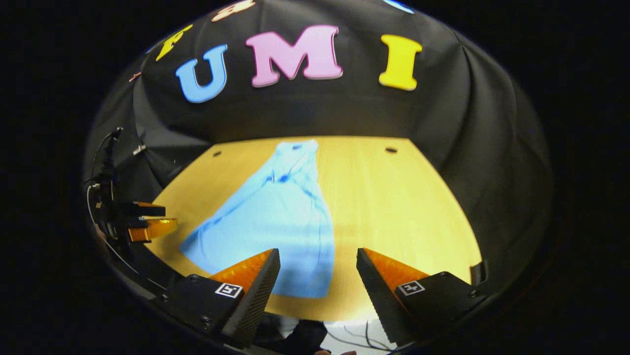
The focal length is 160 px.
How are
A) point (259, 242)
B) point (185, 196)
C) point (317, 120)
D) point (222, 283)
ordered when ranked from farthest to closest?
point (317, 120) > point (185, 196) > point (259, 242) > point (222, 283)

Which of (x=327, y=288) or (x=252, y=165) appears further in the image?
(x=252, y=165)

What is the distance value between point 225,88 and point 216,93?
0.182 feet

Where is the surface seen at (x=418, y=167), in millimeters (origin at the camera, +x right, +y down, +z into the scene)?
(358, -54, 464)

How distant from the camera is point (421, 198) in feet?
1.137

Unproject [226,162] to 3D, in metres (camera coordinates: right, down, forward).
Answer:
(-0.376, -0.092, 0.584)

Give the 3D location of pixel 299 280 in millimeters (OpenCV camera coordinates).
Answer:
(-26, 186, 213)

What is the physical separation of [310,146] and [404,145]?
1.409ft

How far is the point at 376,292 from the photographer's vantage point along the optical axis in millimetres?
75

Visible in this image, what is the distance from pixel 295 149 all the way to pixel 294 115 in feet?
0.631

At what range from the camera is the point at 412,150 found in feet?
1.903

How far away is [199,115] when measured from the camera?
1.846ft

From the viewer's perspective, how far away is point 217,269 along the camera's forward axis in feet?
0.712

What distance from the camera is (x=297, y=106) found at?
592 mm

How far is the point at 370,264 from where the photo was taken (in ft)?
0.338

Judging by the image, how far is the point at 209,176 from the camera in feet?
1.655

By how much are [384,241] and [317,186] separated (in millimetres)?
229

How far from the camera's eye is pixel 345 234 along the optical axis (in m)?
0.289

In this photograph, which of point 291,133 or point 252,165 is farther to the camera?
point 291,133

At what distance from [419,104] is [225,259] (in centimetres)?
91.9

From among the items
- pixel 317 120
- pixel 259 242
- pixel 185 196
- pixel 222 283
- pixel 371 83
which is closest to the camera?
pixel 222 283

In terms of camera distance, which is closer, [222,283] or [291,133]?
[222,283]

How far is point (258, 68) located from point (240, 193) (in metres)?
0.543
